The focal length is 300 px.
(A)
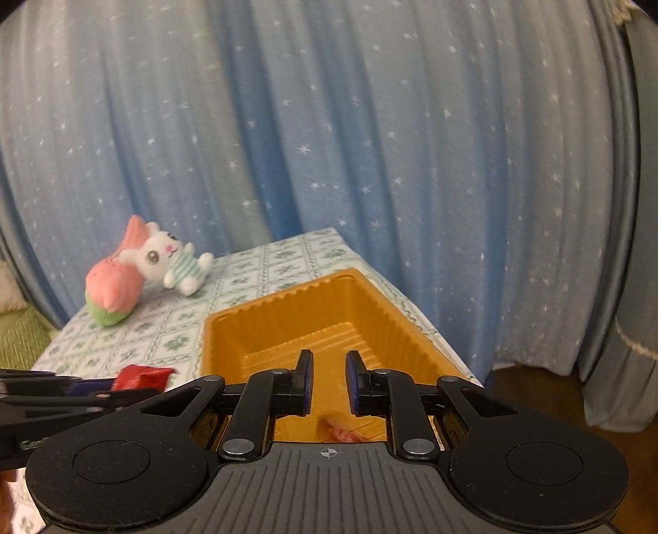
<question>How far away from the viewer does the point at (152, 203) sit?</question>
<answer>Approximately 79.9 cm.</answer>
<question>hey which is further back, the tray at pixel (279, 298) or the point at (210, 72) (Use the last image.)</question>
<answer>The point at (210, 72).</answer>
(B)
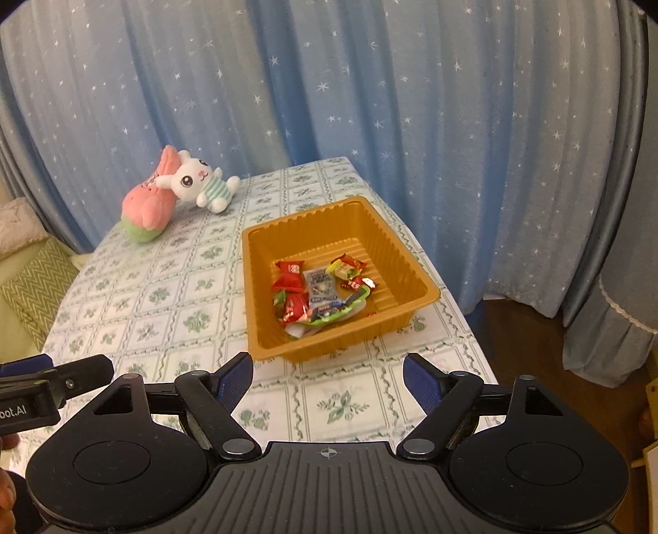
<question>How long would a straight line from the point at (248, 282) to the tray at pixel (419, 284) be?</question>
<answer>Approximately 21.0 cm.</answer>
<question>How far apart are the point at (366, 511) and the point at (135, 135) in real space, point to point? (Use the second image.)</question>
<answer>Approximately 118.3 cm.</answer>
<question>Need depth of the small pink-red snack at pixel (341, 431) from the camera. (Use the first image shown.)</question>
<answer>Approximately 25.9 cm.</answer>
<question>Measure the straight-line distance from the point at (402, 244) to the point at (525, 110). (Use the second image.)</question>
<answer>Approximately 77.5 cm.</answer>
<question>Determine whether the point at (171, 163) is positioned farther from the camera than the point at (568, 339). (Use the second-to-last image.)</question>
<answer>Nope.</answer>
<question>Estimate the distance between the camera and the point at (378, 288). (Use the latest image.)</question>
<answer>Approximately 42.3 cm.</answer>
